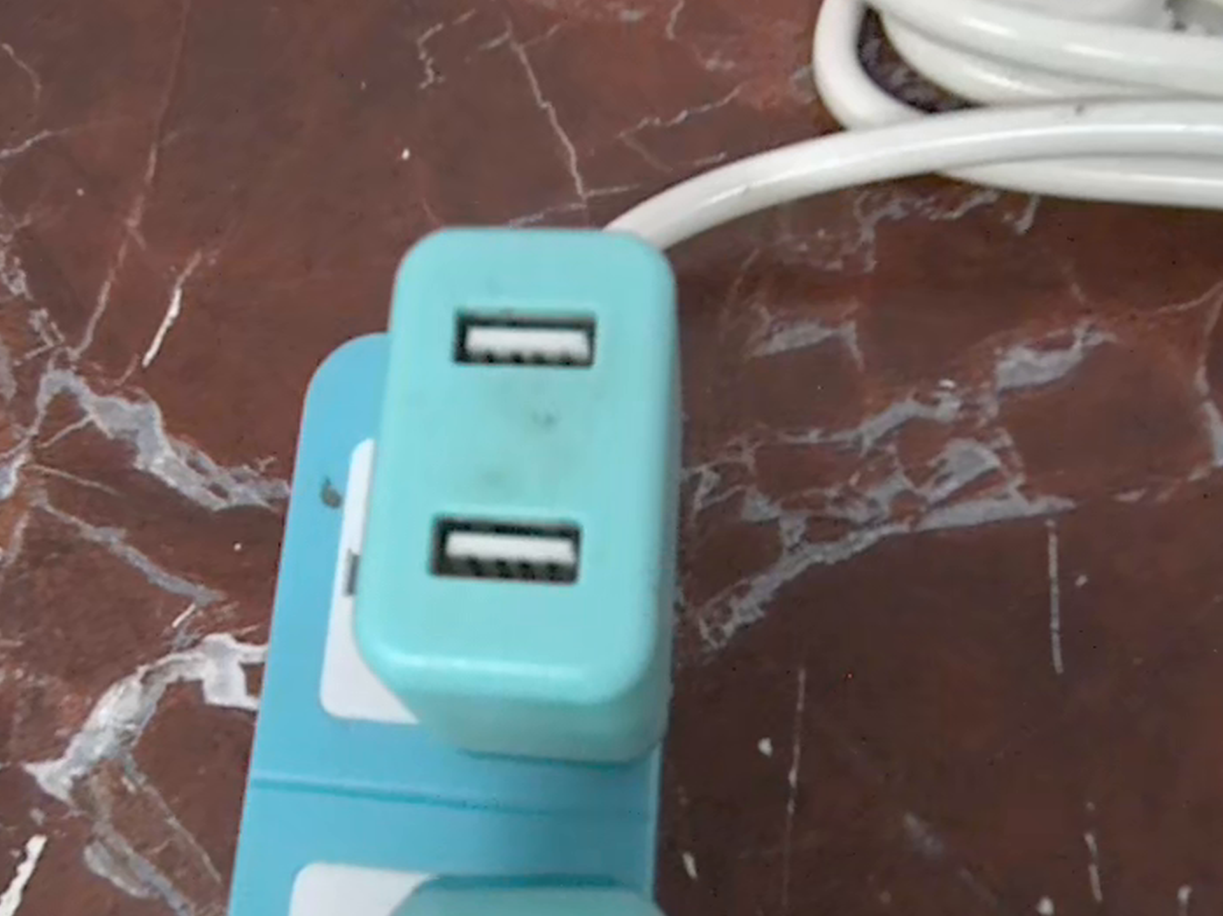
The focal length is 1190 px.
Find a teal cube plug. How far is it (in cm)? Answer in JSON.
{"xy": [517, 538], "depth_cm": 9.9}
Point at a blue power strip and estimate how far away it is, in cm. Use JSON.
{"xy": [377, 810], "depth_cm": 13.9}
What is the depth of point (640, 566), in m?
0.096
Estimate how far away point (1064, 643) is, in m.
0.167
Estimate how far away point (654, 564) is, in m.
0.097
